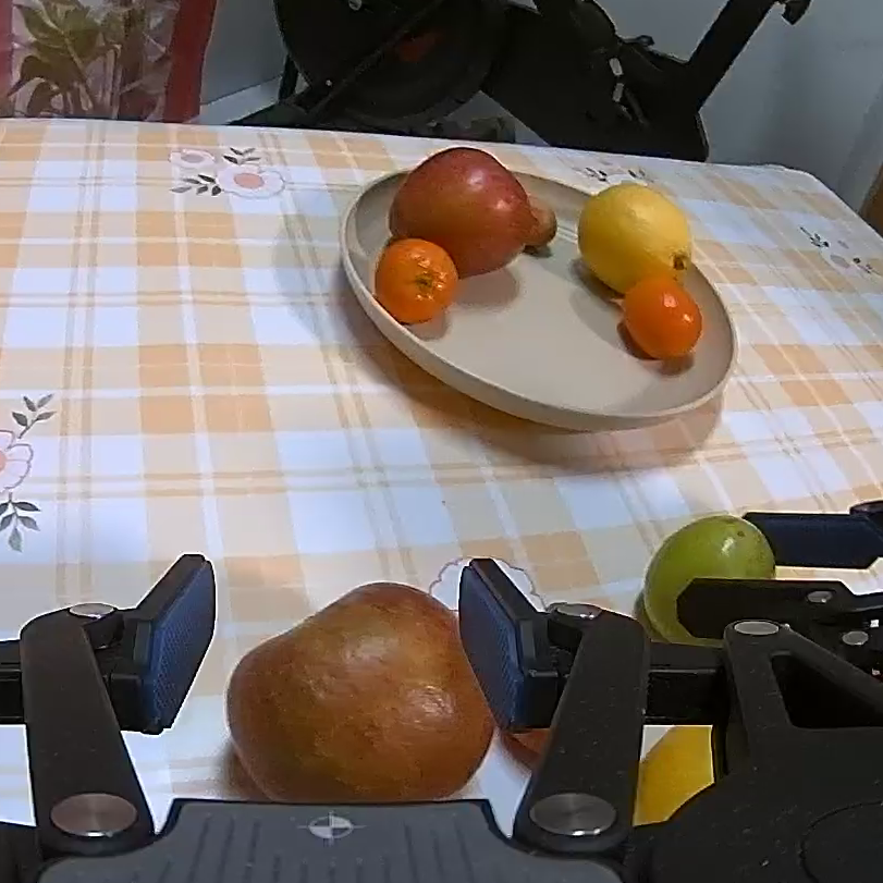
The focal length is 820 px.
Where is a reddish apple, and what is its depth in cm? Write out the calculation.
Pixel: (461, 203)
Edges: (408, 175), (525, 245)
Span in pixels = √((525 - 408)² + (245 - 175)²) = 136 px
Physical span ≈ 6.2 cm
Distance from the camera = focal length · physical span / span in pixels = 820 · 6.2 / 136 = 37.4 cm
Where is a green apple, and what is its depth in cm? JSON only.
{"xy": [721, 547], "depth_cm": 23.8}
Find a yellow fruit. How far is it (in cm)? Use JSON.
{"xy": [630, 227], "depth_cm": 37.6}
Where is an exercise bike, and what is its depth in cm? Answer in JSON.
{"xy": [401, 21], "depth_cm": 133.9}
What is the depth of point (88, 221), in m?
0.39
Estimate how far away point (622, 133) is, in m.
1.27
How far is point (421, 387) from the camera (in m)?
0.34
